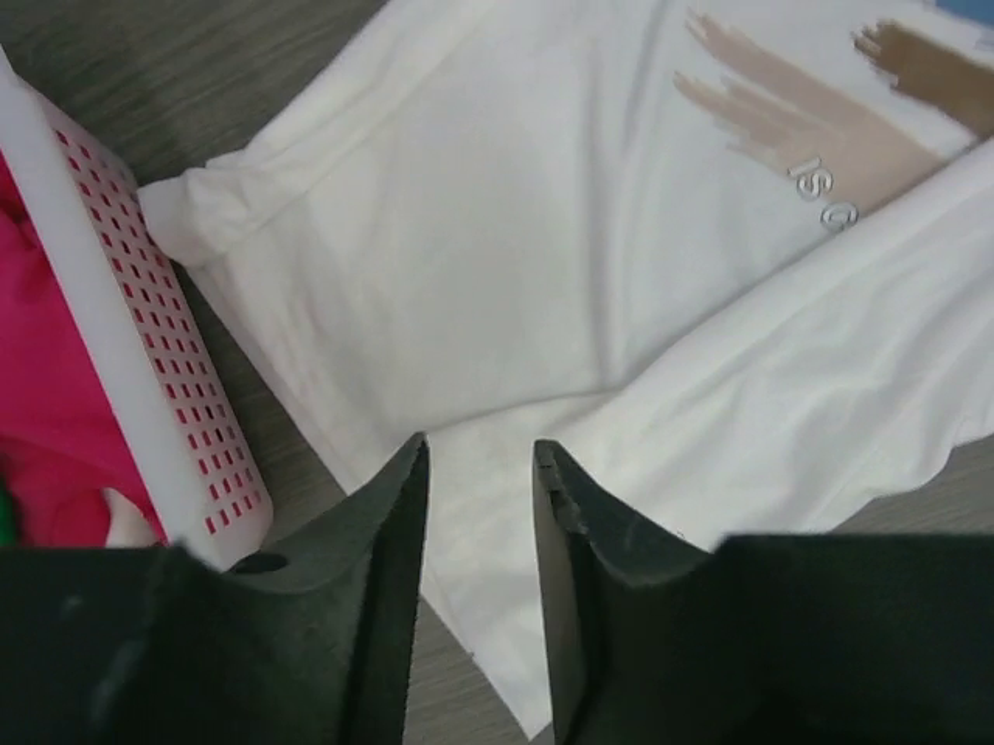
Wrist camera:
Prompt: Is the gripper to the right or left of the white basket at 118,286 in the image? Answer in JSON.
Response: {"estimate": "right"}

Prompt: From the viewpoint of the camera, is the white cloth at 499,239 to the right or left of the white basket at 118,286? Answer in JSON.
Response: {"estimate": "right"}

